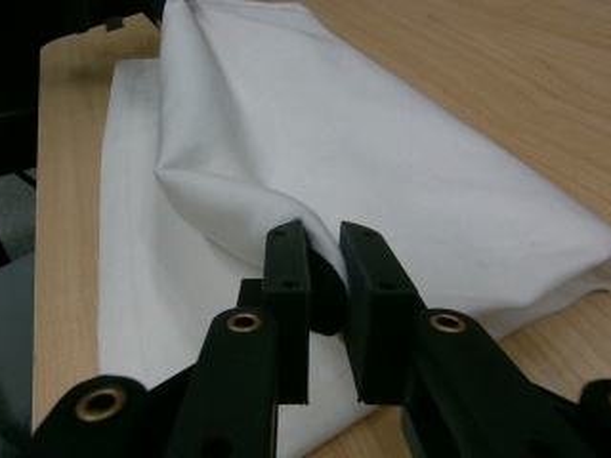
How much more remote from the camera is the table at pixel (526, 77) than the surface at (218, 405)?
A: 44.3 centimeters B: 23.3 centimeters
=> B
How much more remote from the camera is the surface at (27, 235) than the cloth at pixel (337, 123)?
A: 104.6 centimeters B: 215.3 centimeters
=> A
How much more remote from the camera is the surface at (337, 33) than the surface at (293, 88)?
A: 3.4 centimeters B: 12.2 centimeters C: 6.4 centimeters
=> B
